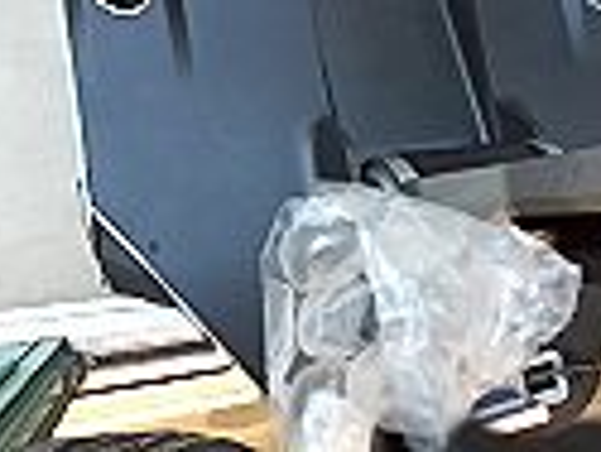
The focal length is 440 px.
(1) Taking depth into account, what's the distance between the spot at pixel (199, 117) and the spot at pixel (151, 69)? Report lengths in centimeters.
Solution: 6.0 centimeters.
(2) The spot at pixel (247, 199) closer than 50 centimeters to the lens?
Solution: Yes.
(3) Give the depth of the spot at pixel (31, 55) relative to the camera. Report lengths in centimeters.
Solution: 65.3 centimeters.
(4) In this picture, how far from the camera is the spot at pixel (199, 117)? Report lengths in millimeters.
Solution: 407 millimeters.
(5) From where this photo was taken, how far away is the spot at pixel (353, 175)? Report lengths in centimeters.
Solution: 41.8 centimeters.
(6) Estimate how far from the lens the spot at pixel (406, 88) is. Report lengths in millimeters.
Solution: 490 millimeters.
